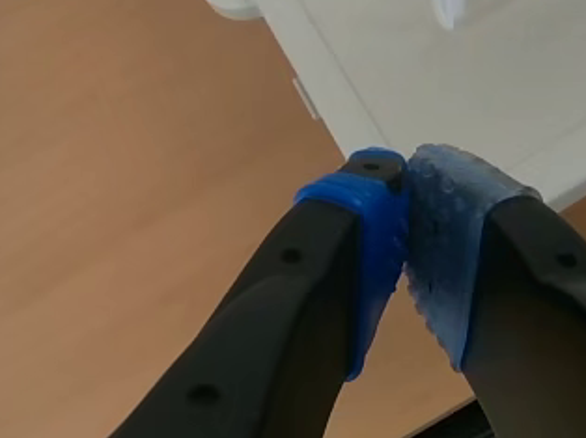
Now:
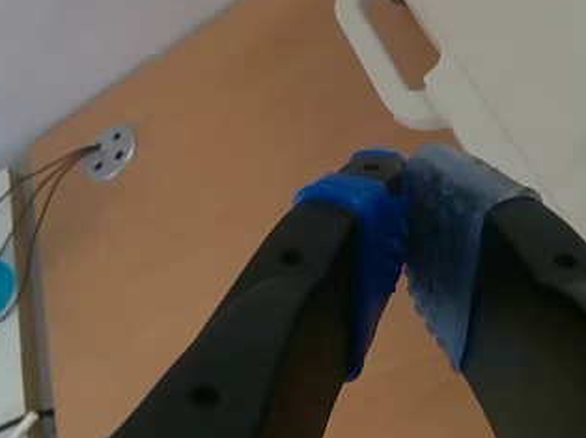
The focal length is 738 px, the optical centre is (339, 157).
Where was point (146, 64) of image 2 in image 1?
out of view
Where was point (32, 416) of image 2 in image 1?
out of view
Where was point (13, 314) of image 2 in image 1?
out of view
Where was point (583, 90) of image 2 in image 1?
out of view
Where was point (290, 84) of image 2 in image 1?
out of view
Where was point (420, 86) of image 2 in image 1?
out of view
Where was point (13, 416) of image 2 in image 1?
out of view
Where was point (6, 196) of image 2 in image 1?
out of view
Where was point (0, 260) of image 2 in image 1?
out of view
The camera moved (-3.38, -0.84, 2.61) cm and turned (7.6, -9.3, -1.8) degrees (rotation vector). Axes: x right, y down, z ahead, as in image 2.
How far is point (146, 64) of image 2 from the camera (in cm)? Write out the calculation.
In image 1: out of view, so can't triangulate
Estimated depth ~ 91.4 cm
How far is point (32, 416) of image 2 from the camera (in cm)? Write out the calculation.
In image 1: out of view, so can't triangulate
Estimated depth ~ 70.4 cm
